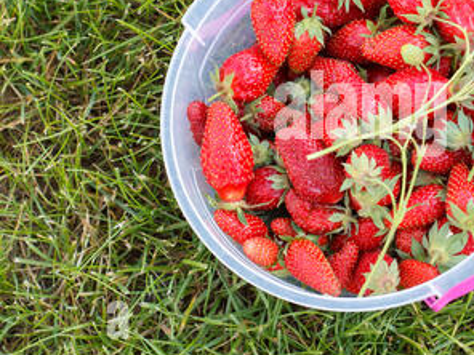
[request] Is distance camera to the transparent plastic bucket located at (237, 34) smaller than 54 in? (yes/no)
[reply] Yes.
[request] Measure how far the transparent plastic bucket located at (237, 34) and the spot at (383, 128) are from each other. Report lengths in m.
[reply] 0.116 m.
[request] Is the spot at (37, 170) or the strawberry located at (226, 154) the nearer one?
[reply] The strawberry located at (226, 154).
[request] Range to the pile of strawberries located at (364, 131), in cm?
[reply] 51.8 cm.
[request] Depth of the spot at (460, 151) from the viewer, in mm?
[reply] 530 mm.
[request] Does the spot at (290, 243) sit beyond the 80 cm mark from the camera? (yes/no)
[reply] No.
